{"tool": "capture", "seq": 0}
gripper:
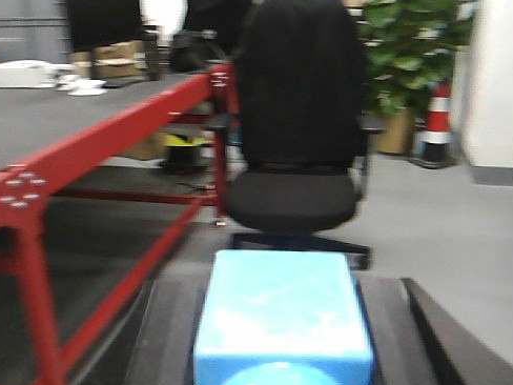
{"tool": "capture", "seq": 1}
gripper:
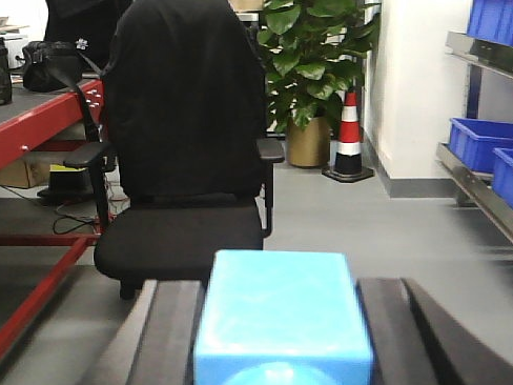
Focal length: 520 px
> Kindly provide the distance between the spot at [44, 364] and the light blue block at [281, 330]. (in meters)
Around 1.76 metres
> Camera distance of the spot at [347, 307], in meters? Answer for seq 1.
Around 0.09 metres
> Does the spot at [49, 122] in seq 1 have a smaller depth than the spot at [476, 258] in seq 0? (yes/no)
Yes
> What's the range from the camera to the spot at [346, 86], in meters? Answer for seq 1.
Around 2.75 metres
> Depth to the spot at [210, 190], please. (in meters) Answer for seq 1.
Around 1.77 metres
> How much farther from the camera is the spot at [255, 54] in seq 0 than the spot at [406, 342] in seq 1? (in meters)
1.93 metres
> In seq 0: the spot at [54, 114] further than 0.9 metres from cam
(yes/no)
Yes
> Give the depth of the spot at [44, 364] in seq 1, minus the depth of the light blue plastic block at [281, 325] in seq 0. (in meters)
1.56 metres
